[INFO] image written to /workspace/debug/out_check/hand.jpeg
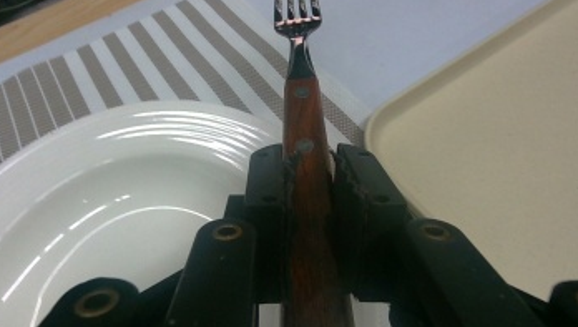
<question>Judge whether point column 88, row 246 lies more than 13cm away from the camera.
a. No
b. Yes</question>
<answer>b</answer>
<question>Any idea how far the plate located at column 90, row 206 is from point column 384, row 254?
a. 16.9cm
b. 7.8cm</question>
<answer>a</answer>
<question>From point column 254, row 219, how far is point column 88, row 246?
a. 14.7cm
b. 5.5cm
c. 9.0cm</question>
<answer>a</answer>
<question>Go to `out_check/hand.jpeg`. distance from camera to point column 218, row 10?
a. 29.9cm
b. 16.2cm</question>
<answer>a</answer>
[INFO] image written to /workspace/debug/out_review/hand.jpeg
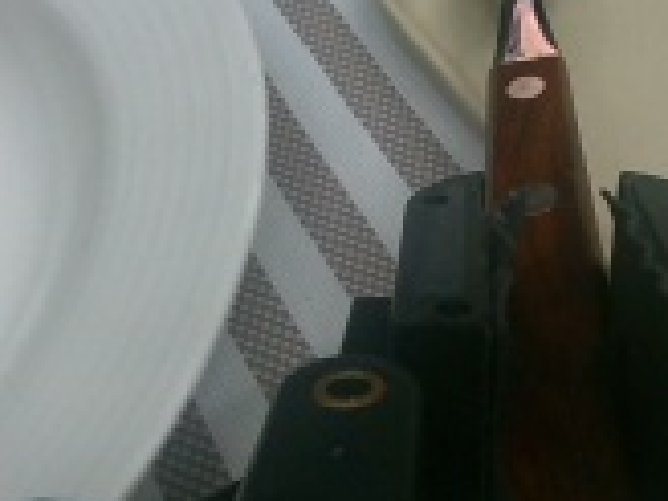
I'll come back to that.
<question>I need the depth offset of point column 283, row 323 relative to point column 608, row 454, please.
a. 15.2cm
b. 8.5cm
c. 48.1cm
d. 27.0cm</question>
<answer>b</answer>
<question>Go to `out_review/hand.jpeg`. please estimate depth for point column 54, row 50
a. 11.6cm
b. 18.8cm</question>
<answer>b</answer>
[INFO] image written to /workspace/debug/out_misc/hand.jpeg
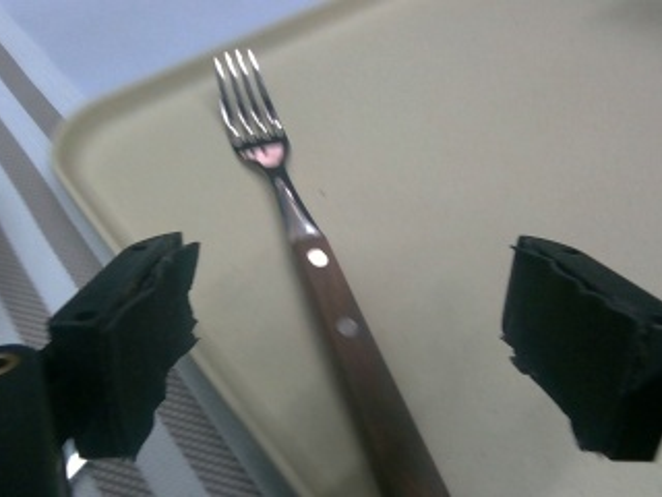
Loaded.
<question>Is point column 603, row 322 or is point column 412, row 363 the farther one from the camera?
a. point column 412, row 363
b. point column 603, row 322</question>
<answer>a</answer>
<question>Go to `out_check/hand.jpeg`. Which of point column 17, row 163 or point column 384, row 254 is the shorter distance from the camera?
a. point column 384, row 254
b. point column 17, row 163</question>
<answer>a</answer>
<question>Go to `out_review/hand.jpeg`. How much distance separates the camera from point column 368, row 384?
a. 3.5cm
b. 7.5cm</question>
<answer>b</answer>
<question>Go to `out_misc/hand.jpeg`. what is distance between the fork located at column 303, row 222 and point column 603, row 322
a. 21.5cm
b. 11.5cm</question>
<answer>b</answer>
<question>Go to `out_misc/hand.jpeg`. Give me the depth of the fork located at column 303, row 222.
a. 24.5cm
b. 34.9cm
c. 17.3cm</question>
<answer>c</answer>
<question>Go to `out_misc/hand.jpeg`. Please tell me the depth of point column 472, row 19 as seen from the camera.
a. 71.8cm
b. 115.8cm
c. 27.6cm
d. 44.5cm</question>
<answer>c</answer>
